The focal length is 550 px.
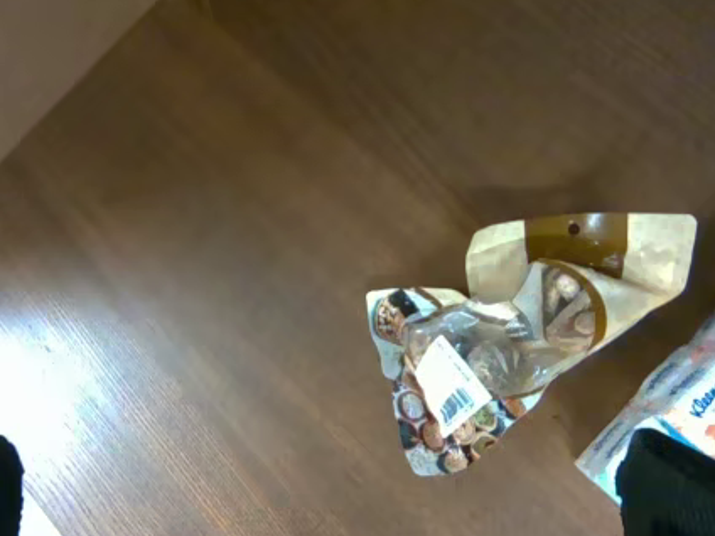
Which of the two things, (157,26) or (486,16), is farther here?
(157,26)

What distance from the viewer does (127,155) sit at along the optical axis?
0.464 meters

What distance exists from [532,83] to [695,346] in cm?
22.4

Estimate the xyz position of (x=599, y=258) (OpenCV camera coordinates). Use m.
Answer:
(0.160, -0.006, 0.366)

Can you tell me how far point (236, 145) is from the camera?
1.484ft

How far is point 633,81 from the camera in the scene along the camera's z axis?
1.378 feet

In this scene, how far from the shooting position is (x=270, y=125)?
452 millimetres

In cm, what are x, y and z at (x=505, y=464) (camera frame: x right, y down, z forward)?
(10.2, 13.6, 37.9)

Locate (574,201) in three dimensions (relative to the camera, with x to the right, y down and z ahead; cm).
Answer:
(16.0, -4.9, 40.8)

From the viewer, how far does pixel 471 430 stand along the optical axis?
321 millimetres

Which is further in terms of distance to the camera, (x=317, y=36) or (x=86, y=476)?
(x=317, y=36)

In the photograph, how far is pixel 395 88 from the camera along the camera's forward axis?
0.444 meters

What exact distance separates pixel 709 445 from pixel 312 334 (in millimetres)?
260

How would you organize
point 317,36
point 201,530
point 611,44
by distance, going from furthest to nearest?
point 317,36, point 611,44, point 201,530

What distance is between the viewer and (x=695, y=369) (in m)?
0.329

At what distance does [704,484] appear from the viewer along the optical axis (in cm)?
7.7

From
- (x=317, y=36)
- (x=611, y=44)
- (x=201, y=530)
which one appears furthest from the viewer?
(x=317, y=36)

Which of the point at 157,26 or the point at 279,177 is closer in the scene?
the point at 279,177

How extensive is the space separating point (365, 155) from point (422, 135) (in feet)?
0.156

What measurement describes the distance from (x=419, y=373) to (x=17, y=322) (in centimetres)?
33.8

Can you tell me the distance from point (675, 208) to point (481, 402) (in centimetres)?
21.2

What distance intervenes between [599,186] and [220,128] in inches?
11.94

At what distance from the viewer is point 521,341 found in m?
0.347
